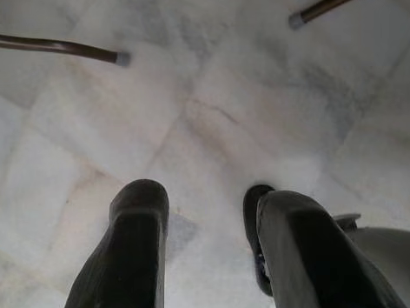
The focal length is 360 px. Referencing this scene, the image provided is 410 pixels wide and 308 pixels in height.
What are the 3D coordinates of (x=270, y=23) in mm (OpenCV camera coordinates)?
(116, -231, 643)

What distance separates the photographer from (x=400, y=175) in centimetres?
62.5

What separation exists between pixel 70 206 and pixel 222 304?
33.4 centimetres

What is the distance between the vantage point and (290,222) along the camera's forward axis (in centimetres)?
7.7

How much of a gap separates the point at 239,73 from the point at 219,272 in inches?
14.05

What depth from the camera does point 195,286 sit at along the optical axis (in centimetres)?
62.9

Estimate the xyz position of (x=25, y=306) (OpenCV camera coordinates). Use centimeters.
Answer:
(-34.4, 29.3, 64.7)

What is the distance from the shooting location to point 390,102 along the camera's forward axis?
632mm

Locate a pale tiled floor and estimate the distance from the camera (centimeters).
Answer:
(30, 173), 66.0 centimeters

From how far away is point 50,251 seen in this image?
25.55 inches

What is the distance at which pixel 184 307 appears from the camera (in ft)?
2.06

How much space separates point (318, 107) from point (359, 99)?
0.230 ft

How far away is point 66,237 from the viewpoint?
2.127 ft

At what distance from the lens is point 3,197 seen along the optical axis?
66.2cm

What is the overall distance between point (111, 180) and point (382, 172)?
1.570 ft
